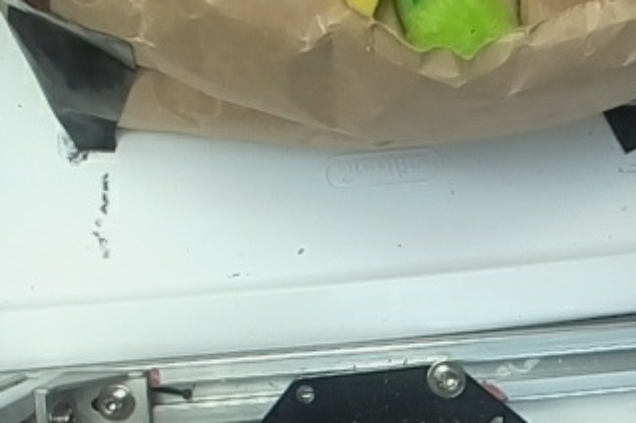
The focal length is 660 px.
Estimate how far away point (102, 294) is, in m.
0.295
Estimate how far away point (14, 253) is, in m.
0.296
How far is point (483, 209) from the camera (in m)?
0.285
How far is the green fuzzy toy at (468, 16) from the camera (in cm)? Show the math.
True size ≈ 5.2 cm
Endpoints: (394, 5), (516, 24)
Size in pixels = sqrt((516 - 394)^2 + (24 - 5)^2) = 123 px
Depth = focal length * true size / size in pixels = 660 * 5.2 / 123 = 27.9 cm
